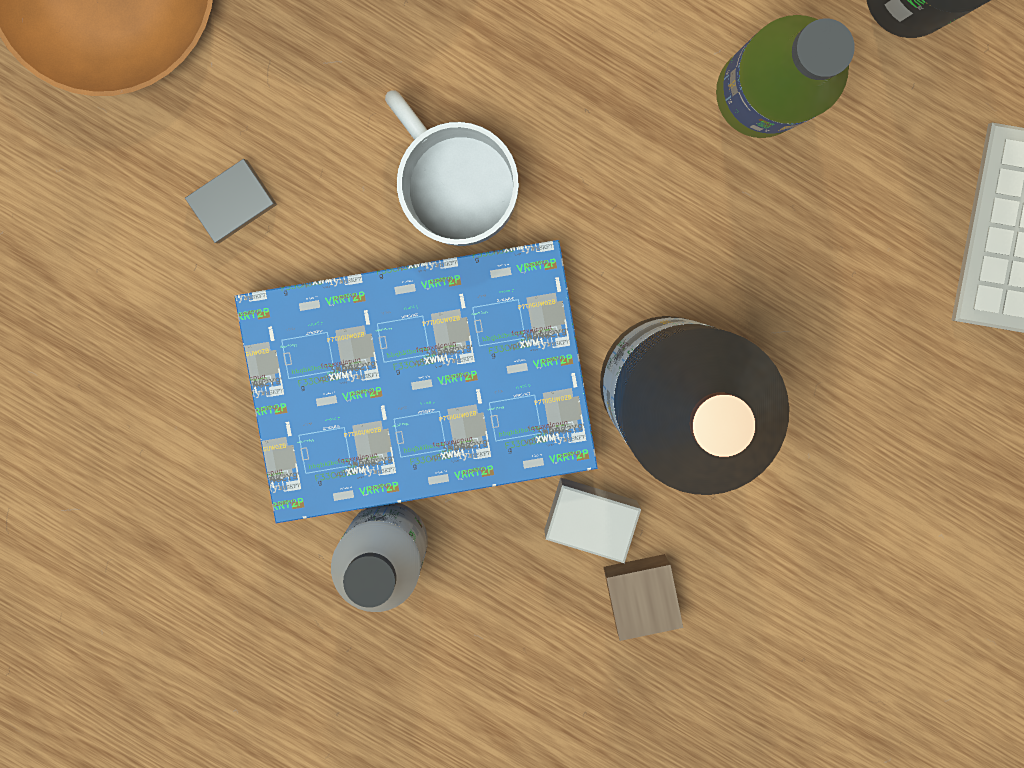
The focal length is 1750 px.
Determine whether the point at <478, 401> is positioned at a distance of less than 0.4 metres from the camera. Yes or no? Answer: No.
Estimate how far from the lens the bottle at <380, 557> is. [m] Number only. Answer: 1.012
Looking at this photo, what's the depth of the point at <466, 224>? [m] Number only. Answer: 1.140
Does the block at <592, 520> lie beyond 0.8 metres of the camera? Yes or no? Answer: Yes.
